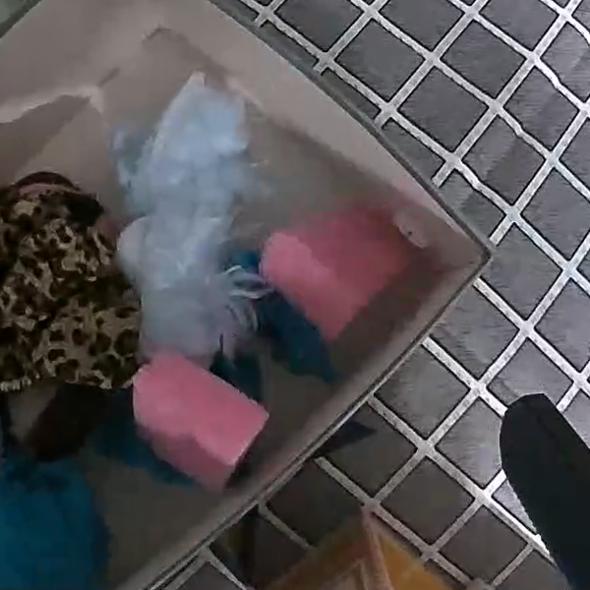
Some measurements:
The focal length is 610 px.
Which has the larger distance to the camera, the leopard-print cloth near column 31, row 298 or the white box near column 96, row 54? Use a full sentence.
Of the pair the leopard-print cloth near column 31, row 298 and the white box near column 96, row 54, the one farther out is the white box.
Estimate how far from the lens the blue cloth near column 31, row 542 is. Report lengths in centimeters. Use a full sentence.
The camera sees the blue cloth near column 31, row 542 at a depth of 23.6 centimeters.
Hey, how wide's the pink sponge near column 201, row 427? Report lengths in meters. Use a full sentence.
The span of the pink sponge near column 201, row 427 from edge to edge is 0.047 meters.
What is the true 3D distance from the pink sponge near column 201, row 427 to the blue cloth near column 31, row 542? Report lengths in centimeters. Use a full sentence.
A string stretched from the pink sponge near column 201, row 427 to the blue cloth near column 31, row 542 would measure 11.7 centimeters.
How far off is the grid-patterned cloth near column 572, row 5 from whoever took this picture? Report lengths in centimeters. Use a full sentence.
The grid-patterned cloth near column 572, row 5 is at a depth of 30.6 centimeters.
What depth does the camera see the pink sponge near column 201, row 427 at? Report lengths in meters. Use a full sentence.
From where the picture was taken, the pink sponge near column 201, row 427 is about 0.200 meters away.
